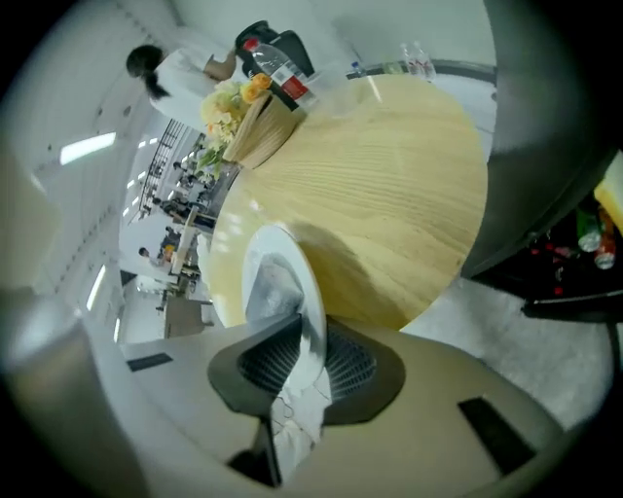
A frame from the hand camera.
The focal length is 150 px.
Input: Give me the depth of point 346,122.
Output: 7.2 inches
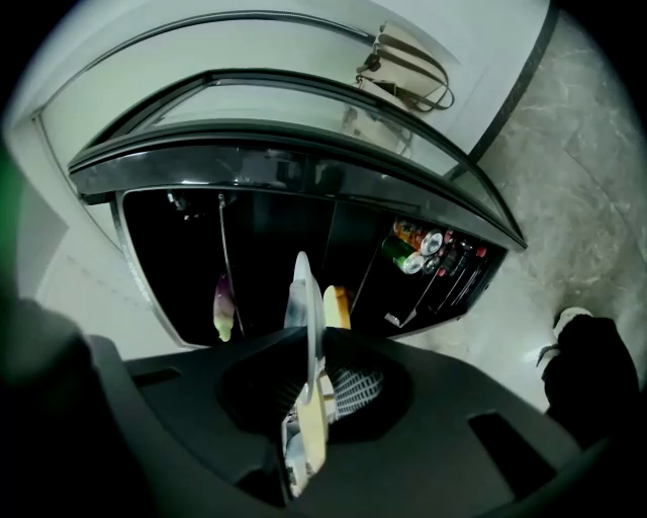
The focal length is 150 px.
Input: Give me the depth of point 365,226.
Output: 17.1 inches
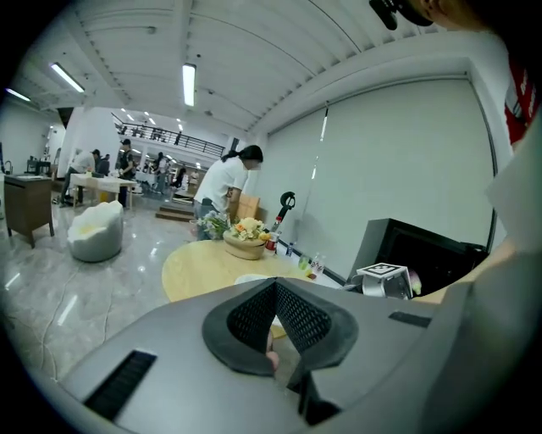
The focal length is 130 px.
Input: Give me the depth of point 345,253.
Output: 42.5 inches
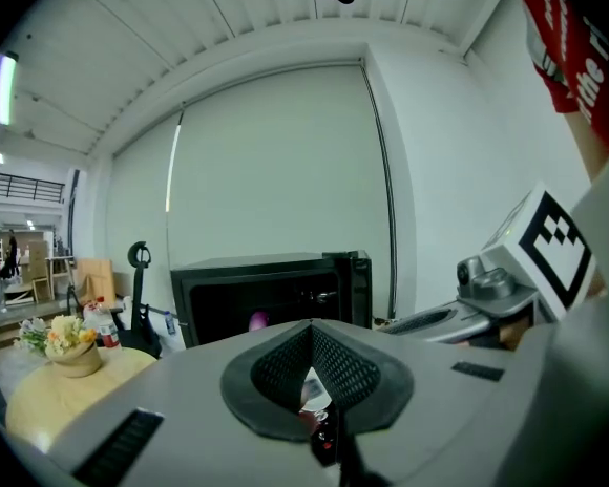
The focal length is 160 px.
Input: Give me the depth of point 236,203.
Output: 41.2 inches
